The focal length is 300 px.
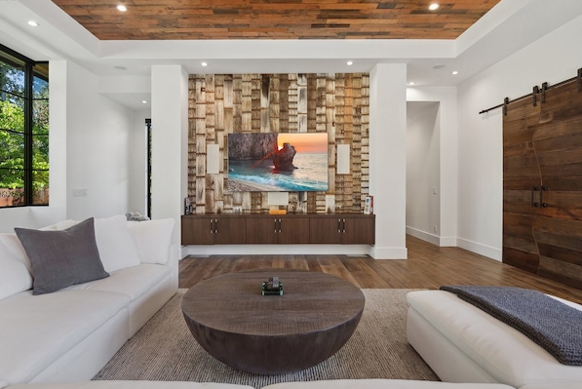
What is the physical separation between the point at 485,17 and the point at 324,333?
423cm

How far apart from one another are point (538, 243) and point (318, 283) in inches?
132

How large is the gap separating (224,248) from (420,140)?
179 inches

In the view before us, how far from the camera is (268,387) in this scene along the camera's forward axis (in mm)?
1022

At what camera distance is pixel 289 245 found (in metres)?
4.97

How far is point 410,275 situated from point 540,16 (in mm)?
3213

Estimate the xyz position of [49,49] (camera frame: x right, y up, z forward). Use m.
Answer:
(-3.24, 1.94, 4.10)

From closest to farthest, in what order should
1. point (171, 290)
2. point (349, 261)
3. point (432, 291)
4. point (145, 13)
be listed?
point (432, 291)
point (171, 290)
point (145, 13)
point (349, 261)

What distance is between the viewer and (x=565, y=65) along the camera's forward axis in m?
3.44

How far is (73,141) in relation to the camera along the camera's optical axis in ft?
15.2

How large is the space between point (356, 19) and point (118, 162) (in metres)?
4.93

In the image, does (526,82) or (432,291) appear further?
(526,82)

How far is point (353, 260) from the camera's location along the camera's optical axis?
179 inches

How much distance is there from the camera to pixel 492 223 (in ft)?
15.3

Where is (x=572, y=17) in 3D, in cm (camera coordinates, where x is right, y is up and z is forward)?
(307, 193, 331)

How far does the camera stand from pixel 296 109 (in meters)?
5.04

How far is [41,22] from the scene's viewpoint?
3.48m

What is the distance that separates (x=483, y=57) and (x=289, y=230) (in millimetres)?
3763

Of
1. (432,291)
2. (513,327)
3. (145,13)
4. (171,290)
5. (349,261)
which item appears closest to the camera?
(513,327)

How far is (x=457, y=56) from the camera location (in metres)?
4.31

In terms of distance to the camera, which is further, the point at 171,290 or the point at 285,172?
the point at 285,172

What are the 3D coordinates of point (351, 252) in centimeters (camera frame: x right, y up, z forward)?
(98, -95, 494)

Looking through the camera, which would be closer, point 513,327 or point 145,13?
point 513,327
